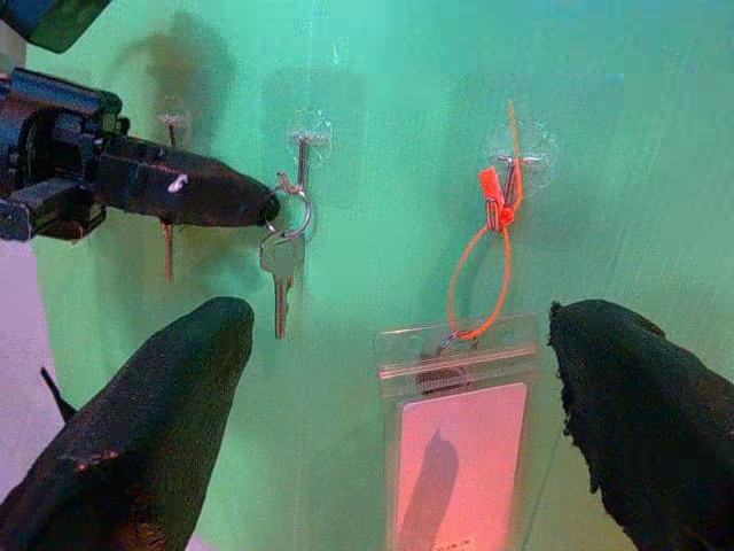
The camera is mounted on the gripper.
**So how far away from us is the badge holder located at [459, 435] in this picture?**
around 174 mm

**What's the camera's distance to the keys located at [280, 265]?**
around 230 mm

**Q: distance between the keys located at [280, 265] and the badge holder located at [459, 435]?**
around 115 mm

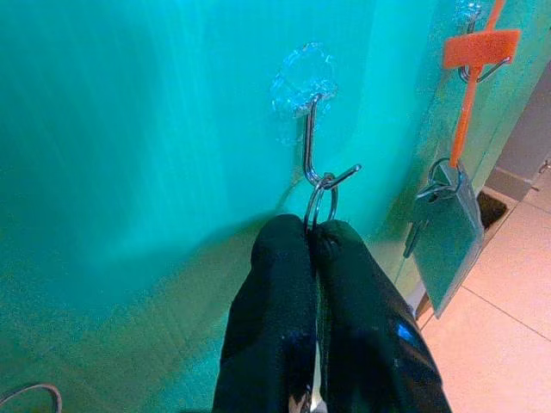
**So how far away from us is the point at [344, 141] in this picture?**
around 111 mm

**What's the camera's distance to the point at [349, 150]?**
around 116 mm

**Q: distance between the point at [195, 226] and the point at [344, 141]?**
around 55 mm

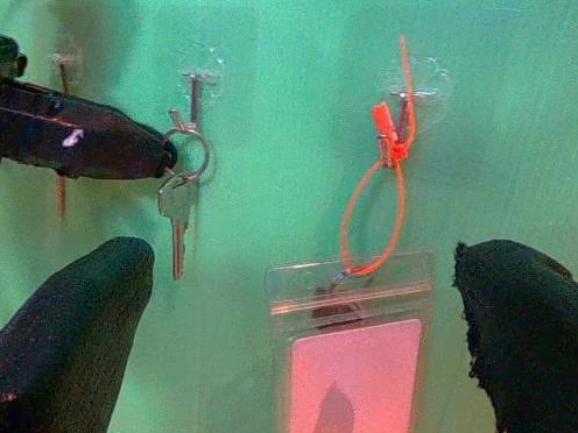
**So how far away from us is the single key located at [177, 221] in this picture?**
around 229 mm

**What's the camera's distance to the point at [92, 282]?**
around 78 mm

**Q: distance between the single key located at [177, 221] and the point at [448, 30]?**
around 145 mm

